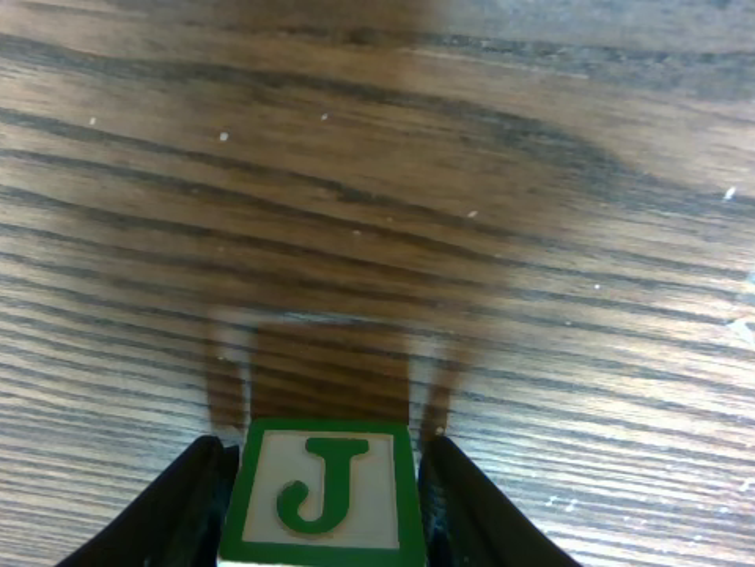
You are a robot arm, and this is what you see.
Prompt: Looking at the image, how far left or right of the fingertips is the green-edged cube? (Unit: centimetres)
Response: Right by 0.3 cm

